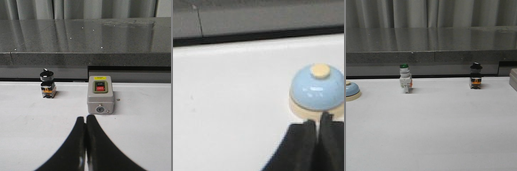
In this photo, of the bell located at (320, 89) and the spot at pixel (230, 56), the one closer to the camera is the bell located at (320, 89).
Of the spot at pixel (313, 89) and the spot at pixel (309, 154), the camera is farther from the spot at pixel (313, 89).
Along the camera's viewing axis, the spot at pixel (324, 92) is 42.1 cm out.
The spot at pixel (310, 23) is at a depth of 54.1 cm.
